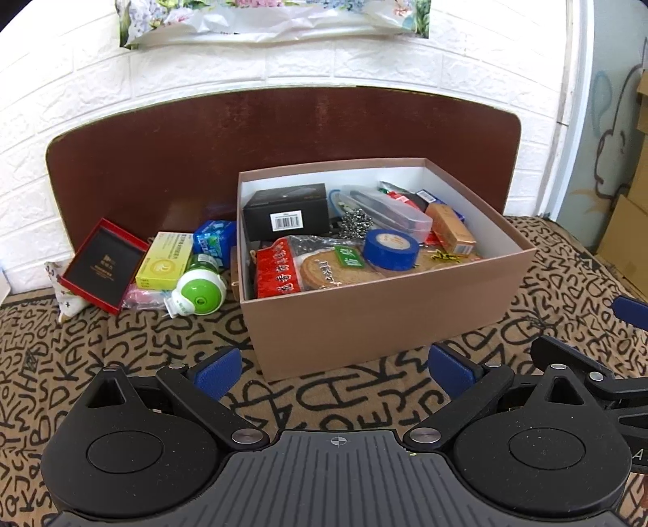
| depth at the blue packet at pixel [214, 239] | 0.398 meters |
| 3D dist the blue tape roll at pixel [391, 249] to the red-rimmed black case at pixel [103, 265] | 0.408 meters |
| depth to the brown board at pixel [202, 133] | 0.364 meters |
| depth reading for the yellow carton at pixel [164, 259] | 0.373 meters |
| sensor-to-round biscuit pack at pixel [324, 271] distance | 0.269 meters |
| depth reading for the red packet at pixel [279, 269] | 0.277 meters |
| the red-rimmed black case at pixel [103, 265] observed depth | 0.355 meters |
